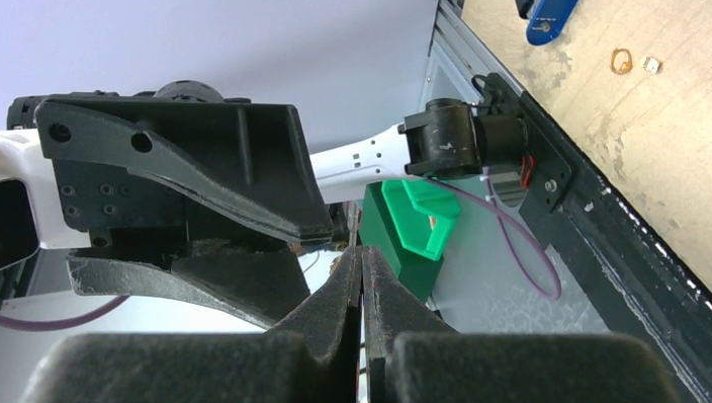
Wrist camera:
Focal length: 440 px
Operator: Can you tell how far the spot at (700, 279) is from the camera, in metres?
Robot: 0.341 m
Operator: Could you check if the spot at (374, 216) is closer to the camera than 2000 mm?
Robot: Yes
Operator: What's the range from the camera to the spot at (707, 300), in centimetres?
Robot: 33.4 cm
